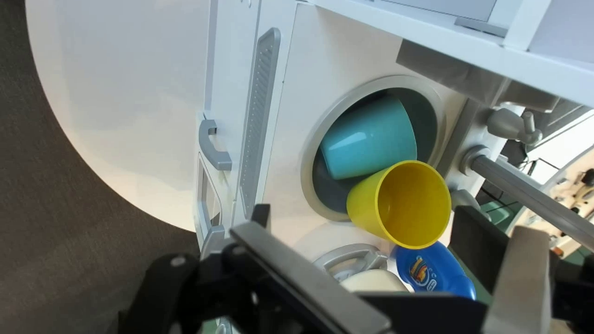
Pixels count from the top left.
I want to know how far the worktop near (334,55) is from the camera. 0.259 m
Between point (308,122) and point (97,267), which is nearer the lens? point (308,122)
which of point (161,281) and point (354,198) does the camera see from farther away point (354,198)
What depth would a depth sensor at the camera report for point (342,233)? 0.380 m
